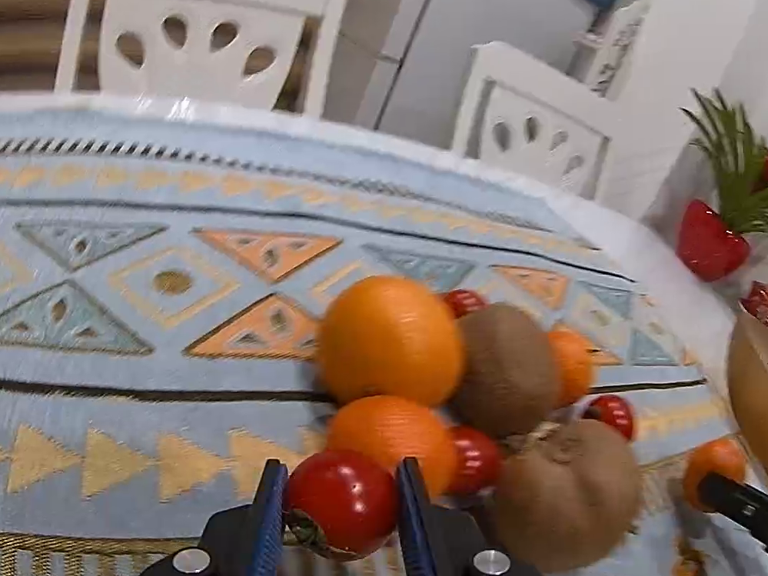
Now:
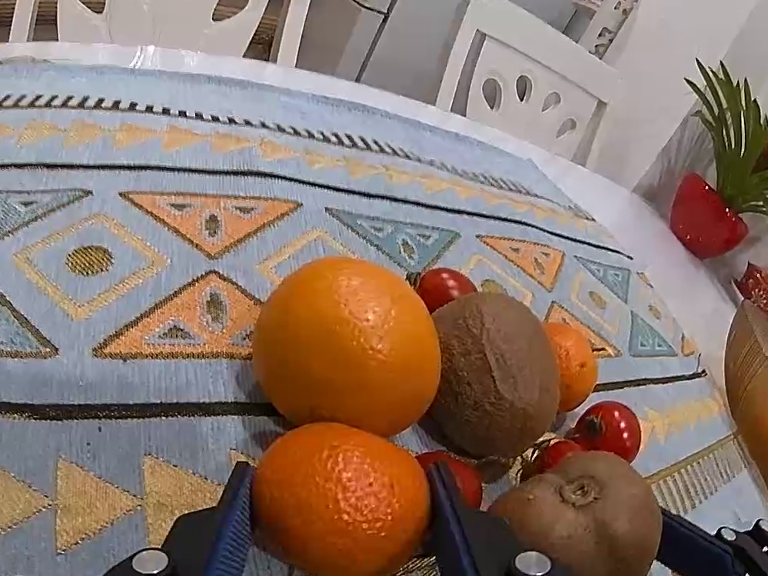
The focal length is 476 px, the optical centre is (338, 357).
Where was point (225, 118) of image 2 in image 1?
[271, 167]
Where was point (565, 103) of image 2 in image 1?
[571, 141]
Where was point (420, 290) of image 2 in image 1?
[443, 304]
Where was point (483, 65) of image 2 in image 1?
[493, 110]
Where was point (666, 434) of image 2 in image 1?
[667, 430]
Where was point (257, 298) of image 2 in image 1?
[312, 315]
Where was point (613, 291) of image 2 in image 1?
[615, 310]
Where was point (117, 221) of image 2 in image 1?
[192, 252]
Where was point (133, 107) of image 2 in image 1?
[190, 156]
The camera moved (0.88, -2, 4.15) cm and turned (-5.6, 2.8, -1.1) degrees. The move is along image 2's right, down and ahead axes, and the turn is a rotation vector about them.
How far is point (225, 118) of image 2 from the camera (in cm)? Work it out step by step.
Match in image 1: (271, 167)
Lens distortion: too large to triangulate
Estimated depth ~ 26.8 cm
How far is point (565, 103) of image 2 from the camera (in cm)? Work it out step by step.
Match in image 1: (571, 141)
Lens distortion: too large to triangulate
Estimated depth ~ 63.4 cm
